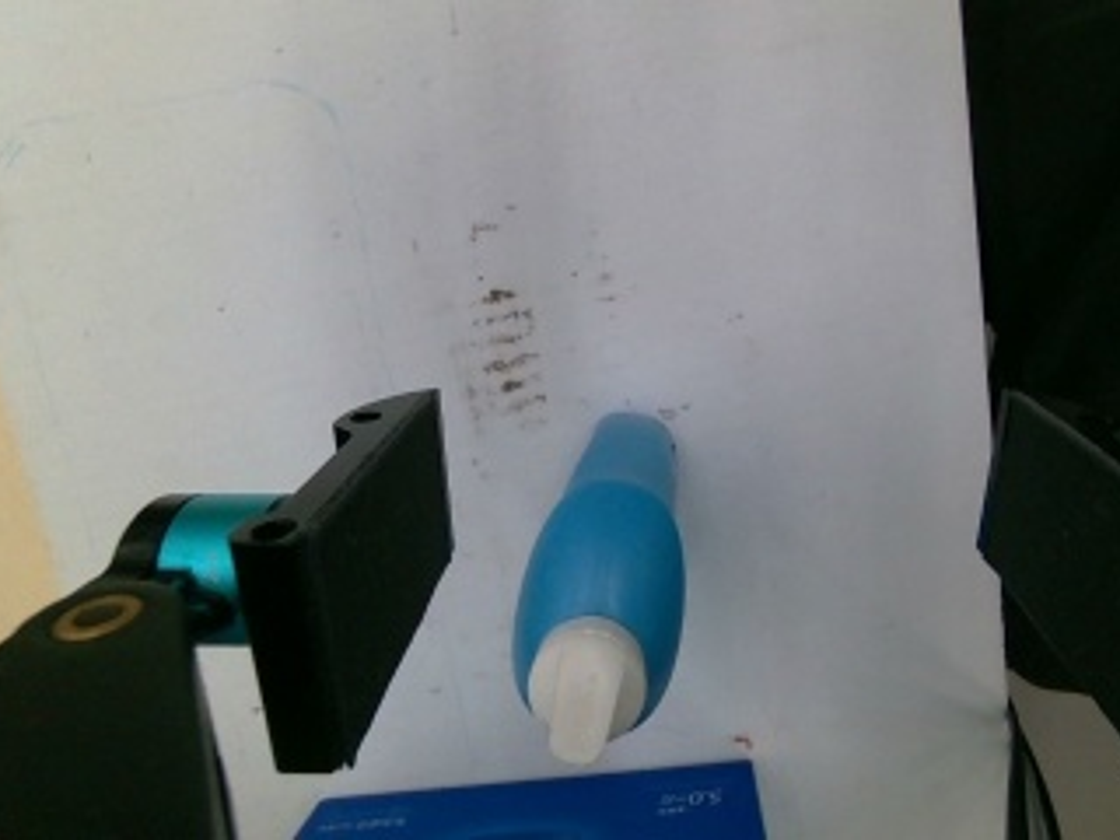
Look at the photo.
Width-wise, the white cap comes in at 32 millimetres.
